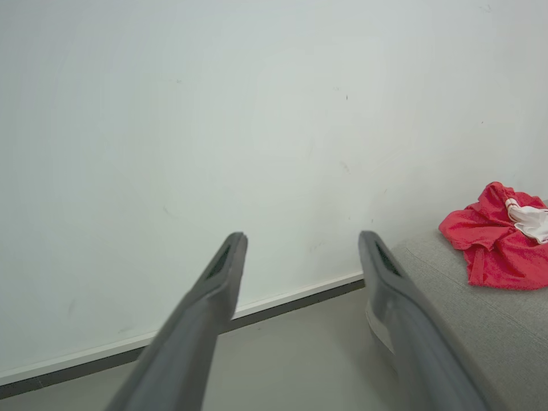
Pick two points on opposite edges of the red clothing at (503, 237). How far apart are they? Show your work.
Physical span ≈ 19.5 cm
Opposite edges: (480, 194), (531, 289)
Span in pixels = √((531 - 480)² + (289 - 194)²) = 108 px
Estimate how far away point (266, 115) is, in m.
0.57
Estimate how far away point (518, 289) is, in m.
0.43
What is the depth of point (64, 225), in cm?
47.8
